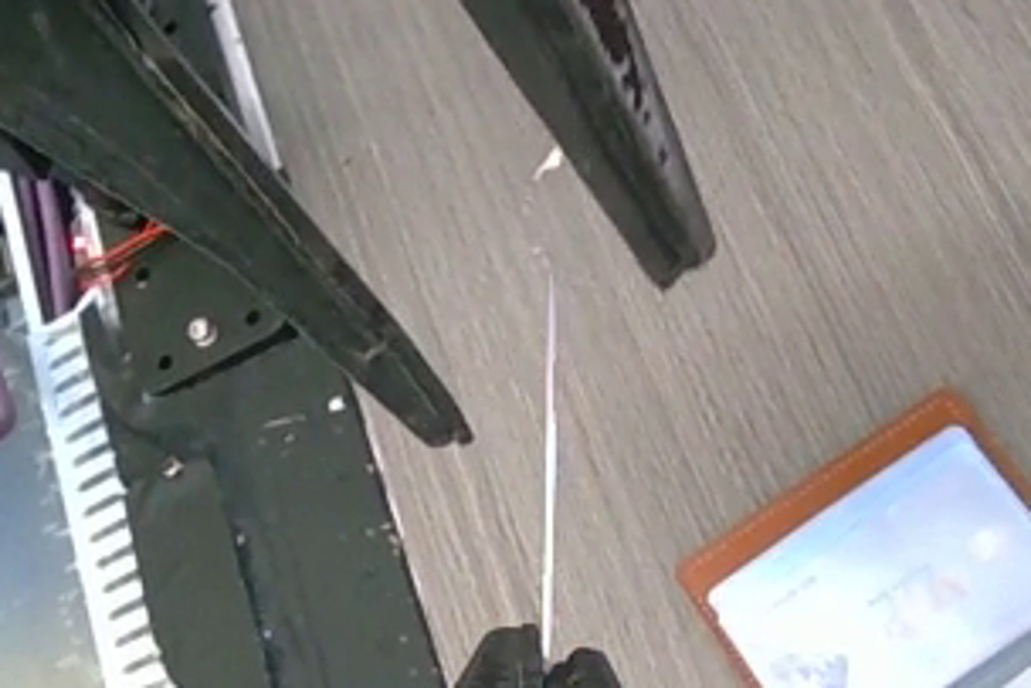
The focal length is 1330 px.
Query: 0.084 meters wide hole, the whitish credit card near (927, 571) pass or not
(Y/N)
Result: Y
Query: Along the viewing direction, how far away is the whitish credit card near (927, 571)?
Result: about 0.396 meters
Query: Give an estimate of the overall length of the whitish credit card near (927, 571).
Result: about 0.093 meters
